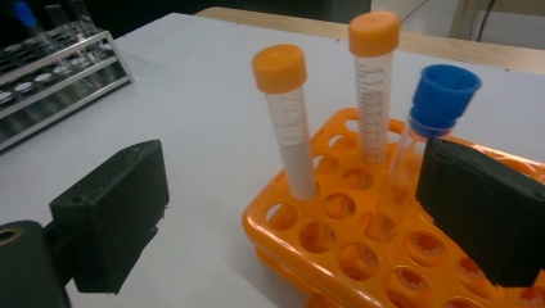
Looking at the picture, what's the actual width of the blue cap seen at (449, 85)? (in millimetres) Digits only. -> 15
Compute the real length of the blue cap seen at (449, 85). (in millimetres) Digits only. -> 23
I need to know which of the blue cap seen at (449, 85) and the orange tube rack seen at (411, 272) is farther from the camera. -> orange tube rack
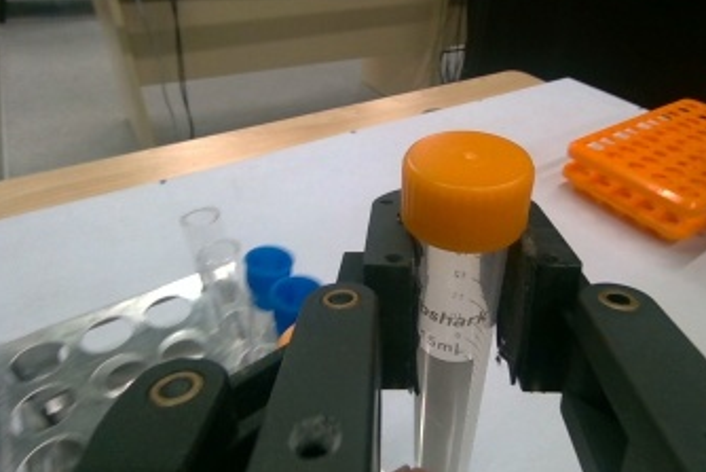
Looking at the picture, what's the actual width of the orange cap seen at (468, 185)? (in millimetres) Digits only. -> 23
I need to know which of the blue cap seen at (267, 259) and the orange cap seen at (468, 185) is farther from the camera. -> blue cap
